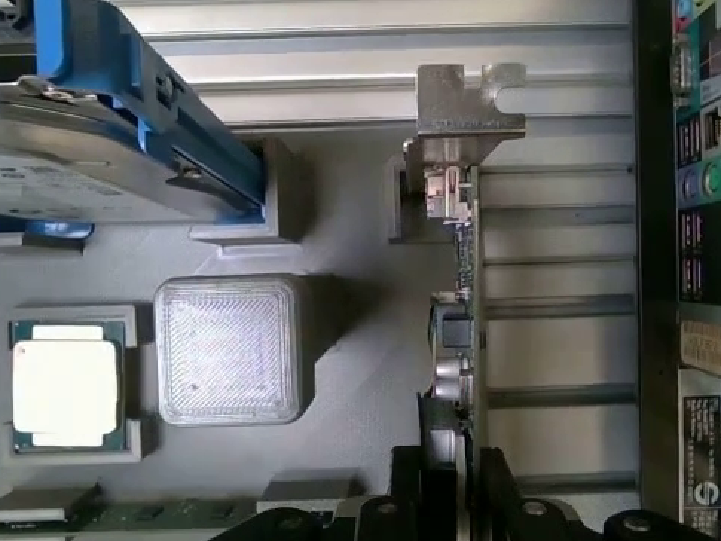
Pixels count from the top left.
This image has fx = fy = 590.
* **the silver end bracket near (466,100) observed depth (centimetres):** 13.8
* **the silver end bracket near (466,100) → point (130,222) length (centimetres):** 15.9
* **point (587,113) observed depth (centimetres):** 24.9
* **depth reading for point (18,341) (centimetres):** 24.7
* **point (718,351) to point (18,341) straight line (centimetres):** 27.0
* **depth to point (130,222) (centimetres):** 24.3
